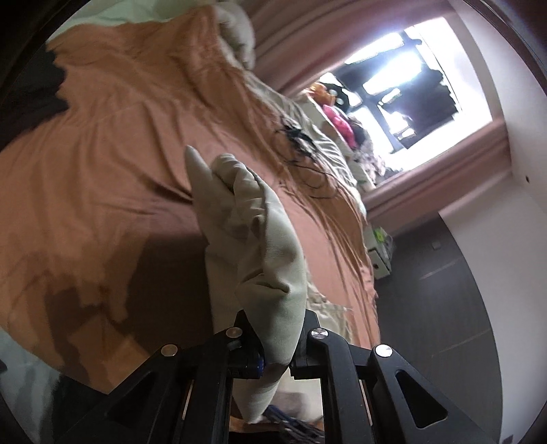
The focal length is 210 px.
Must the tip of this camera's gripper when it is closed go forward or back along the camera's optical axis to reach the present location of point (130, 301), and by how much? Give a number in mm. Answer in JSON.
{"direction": "forward", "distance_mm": 88}

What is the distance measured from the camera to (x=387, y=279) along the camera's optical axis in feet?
5.74

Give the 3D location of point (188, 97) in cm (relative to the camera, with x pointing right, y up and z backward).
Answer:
(-27.2, 44.2, -52.0)

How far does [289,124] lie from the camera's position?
2.891 ft

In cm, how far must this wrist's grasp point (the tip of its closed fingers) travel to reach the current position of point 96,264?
23.7

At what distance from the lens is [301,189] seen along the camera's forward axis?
82.5cm

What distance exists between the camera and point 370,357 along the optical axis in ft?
0.20

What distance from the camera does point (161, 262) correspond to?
0.933ft

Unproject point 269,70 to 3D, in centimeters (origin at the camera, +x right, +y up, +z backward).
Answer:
(-3.0, 119.4, -116.1)

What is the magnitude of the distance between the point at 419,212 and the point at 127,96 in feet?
7.29

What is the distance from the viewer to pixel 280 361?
0.227ft

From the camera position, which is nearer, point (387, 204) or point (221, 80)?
point (221, 80)

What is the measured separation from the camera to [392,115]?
1.52 m

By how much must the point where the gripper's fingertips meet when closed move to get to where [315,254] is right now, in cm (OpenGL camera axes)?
(13.6, -2.3, -55.5)

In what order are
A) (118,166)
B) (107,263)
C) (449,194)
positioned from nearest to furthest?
(107,263)
(118,166)
(449,194)

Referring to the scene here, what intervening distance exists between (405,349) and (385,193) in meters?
1.31

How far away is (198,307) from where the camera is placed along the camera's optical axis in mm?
300

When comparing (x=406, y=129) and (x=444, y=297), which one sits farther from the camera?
(x=406, y=129)

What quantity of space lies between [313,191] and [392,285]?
1.36 metres

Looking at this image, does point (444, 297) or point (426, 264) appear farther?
point (426, 264)

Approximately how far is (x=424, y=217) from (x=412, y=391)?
2222mm

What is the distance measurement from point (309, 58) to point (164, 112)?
1236 millimetres

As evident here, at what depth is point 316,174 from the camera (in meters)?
0.88

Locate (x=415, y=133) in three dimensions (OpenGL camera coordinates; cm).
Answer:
(136.5, 100.6, -151.9)

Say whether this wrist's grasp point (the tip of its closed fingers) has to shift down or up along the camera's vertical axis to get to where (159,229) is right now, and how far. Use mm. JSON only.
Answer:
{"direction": "up", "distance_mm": 48}

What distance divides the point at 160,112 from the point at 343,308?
77.0cm

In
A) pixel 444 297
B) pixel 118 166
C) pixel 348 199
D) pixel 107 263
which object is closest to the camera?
pixel 107 263
